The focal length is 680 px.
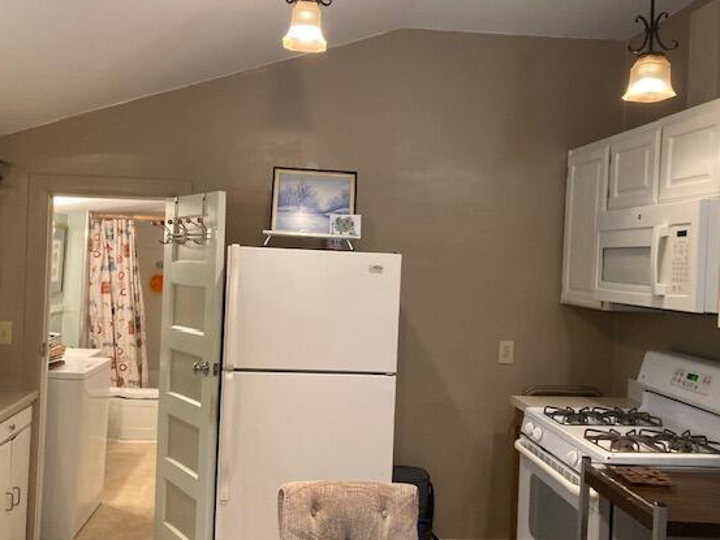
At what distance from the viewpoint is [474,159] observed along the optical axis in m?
3.56

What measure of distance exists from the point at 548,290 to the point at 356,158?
1.22 meters

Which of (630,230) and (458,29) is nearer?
(630,230)

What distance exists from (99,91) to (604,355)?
2824 millimetres

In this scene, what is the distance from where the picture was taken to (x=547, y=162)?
3597 mm

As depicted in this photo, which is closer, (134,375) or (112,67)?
(112,67)

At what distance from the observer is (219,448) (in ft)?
9.29

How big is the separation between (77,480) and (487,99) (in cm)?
290

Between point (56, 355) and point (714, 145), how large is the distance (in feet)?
10.8

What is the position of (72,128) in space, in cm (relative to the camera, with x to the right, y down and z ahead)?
(-140, -69, 329)

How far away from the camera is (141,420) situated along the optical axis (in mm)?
5397

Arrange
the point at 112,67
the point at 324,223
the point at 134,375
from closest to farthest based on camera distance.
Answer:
1. the point at 112,67
2. the point at 324,223
3. the point at 134,375

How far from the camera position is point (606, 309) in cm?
313

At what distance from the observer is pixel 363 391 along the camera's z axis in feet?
9.43

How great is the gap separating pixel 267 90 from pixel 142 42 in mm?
865

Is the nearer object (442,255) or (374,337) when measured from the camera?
(374,337)

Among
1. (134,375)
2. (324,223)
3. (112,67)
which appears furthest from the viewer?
(134,375)

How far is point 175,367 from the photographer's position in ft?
10.5

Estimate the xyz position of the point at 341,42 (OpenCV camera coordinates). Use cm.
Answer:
(-9, -115, 344)

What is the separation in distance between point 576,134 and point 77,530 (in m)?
3.34

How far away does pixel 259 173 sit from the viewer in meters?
3.40

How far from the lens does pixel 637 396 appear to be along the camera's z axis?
3.36 metres

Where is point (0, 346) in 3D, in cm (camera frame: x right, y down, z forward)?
(-174, 37, 325)
